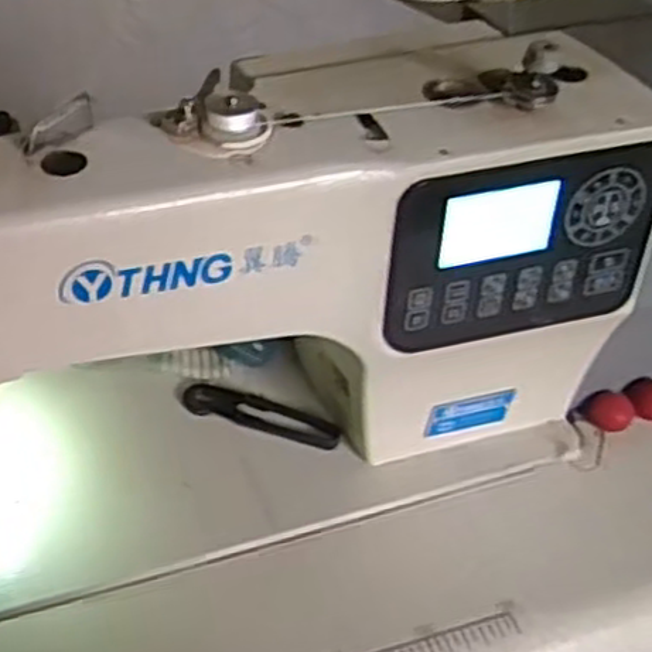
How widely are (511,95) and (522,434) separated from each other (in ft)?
0.786

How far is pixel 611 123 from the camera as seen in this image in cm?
50.7

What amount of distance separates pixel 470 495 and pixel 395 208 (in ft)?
0.703

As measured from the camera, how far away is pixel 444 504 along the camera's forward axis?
1.960 ft

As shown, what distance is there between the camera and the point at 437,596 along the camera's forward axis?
1.816ft

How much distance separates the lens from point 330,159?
1.500 ft

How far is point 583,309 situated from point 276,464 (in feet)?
0.659

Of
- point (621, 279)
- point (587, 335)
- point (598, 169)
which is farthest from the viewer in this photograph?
point (587, 335)

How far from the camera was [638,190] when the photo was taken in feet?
1.728

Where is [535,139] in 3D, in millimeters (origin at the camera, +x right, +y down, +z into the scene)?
(98, -91, 485)

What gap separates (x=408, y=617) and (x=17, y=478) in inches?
9.56

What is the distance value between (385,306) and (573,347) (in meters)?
0.171

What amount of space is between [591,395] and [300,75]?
30.5 cm

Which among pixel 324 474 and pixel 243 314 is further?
pixel 324 474

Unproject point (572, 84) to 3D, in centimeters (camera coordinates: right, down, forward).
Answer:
(12.5, -12.7, 52.6)

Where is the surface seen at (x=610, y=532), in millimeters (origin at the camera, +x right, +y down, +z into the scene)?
(165, 123, 616)

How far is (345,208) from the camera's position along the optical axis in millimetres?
460

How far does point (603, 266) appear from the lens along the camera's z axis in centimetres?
55.0

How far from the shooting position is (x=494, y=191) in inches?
19.21

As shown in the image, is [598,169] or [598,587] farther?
[598,587]

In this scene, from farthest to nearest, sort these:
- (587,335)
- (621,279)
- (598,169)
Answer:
1. (587,335)
2. (621,279)
3. (598,169)

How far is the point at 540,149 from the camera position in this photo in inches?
19.04

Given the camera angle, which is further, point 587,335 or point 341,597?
point 587,335
